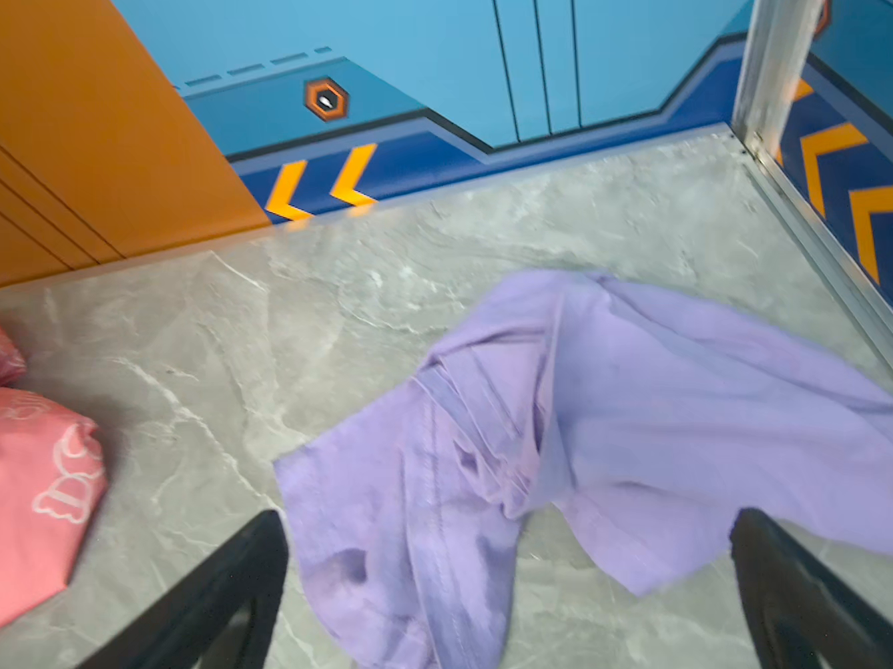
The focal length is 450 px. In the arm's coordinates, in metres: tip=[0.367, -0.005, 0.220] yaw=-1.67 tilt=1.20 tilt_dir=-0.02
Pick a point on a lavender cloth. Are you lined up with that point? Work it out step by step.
Lavender cloth: at (605, 397)
Spot straight below the gripper: (574, 635)
Gap right in the image ≈ 0.033 m
Gap up in the image ≈ 0.097 m
Image right, in the arm's axes = (cos(yaw), sin(yaw)) = (cos(-1.67), sin(-1.67)) = (-0.099, -0.995)
Image up, in the arm's axes = (-sin(yaw), cos(yaw)) = (0.995, -0.099)
Move = gap right × image right + gap up × image up = 0.033 × (-0.099, -0.995) + 0.097 × (0.995, -0.099) = (0.093, -0.042) m
Goal = tip + move = (0.367, -0.005) + (0.093, -0.042) = (0.460, -0.047) m
Length of the move = √(0.093² + (-0.042)²) = 0.102 m
Lined up (within 0.02 m)? 0.102 ≥ 0.02, so no
